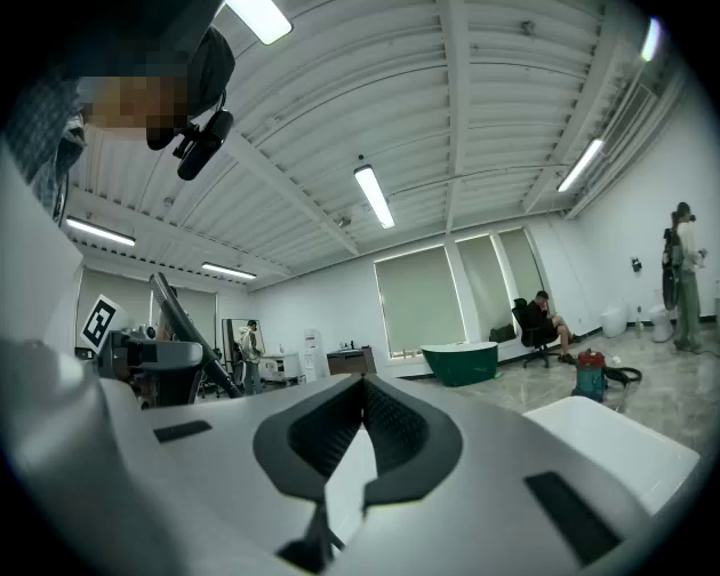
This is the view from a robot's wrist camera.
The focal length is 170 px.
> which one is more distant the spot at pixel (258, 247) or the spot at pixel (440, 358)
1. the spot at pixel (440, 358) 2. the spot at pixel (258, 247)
2. the spot at pixel (258, 247)
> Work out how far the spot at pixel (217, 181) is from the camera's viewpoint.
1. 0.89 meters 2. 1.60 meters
2. 1.60 meters
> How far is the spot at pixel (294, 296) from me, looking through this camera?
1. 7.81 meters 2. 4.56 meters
2. 4.56 meters
